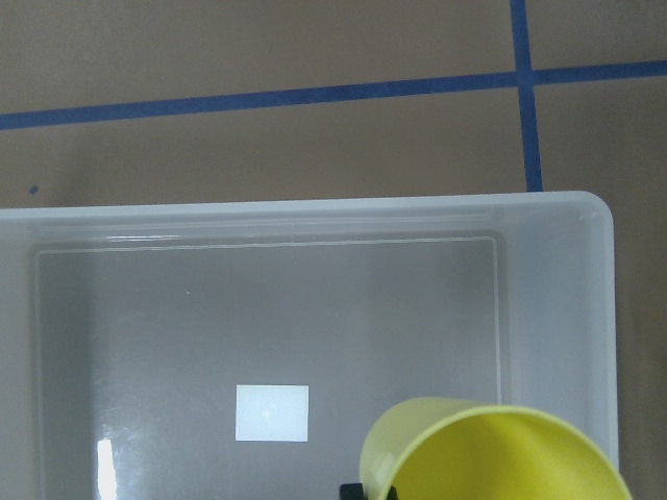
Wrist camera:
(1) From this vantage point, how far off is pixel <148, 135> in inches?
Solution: 12.1 inches
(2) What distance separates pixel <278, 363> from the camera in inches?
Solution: 12.0 inches
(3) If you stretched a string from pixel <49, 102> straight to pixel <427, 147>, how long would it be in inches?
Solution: 9.5 inches
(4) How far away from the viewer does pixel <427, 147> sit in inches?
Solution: 12.1 inches
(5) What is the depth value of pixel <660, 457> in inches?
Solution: 12.1 inches
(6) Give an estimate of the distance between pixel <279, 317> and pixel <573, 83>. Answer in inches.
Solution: 9.4 inches
